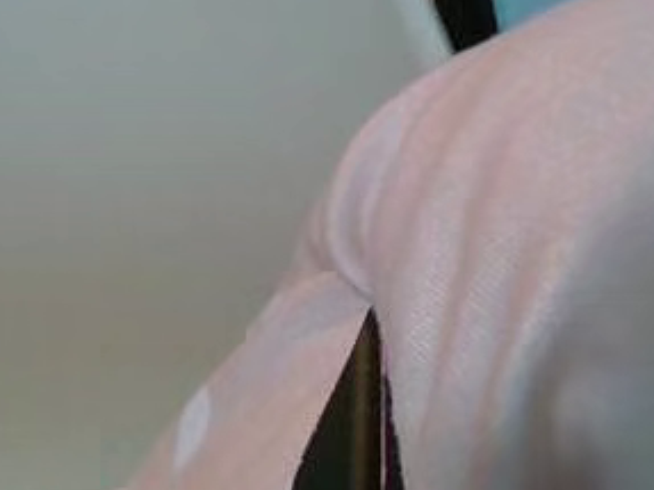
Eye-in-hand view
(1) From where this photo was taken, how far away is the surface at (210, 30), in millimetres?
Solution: 356mm.
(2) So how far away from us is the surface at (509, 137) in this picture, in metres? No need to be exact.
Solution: 0.07m.
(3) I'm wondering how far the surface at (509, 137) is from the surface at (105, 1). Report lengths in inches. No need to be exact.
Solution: 13in.
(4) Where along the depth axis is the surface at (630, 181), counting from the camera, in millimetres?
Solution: 59mm.
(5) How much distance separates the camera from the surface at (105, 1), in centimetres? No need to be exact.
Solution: 37cm.
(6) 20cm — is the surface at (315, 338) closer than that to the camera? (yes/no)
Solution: Yes.
